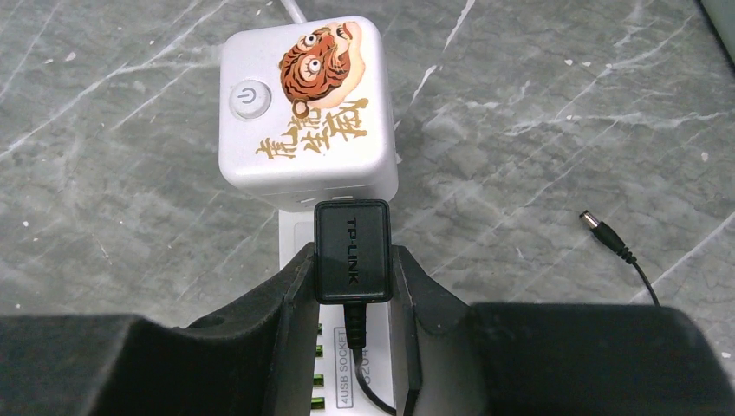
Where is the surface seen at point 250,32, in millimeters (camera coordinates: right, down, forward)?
(-43, -60, 128)

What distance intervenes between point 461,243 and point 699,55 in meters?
0.186

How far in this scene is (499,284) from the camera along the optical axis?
0.200 meters

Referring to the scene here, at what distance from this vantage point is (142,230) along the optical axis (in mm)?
206

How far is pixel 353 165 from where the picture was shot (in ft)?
0.382

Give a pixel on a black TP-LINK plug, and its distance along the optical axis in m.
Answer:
(351,251), 0.126 m

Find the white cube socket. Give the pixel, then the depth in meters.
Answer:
(304, 104), 0.120 meters

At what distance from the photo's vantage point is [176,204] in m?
0.209

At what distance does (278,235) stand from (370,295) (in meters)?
0.098

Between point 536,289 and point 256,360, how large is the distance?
0.179 metres

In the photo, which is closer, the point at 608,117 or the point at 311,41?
the point at 311,41

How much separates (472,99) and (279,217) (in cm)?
12.9

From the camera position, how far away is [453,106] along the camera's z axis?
0.718 feet

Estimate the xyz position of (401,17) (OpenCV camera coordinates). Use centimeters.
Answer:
(1.7, -11.6, 22.9)

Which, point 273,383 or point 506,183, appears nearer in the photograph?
point 273,383

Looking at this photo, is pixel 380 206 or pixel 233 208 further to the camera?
pixel 233 208

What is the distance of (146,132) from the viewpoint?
21.7 cm

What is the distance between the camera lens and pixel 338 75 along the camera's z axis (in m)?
0.121

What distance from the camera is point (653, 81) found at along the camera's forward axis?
0.726 ft
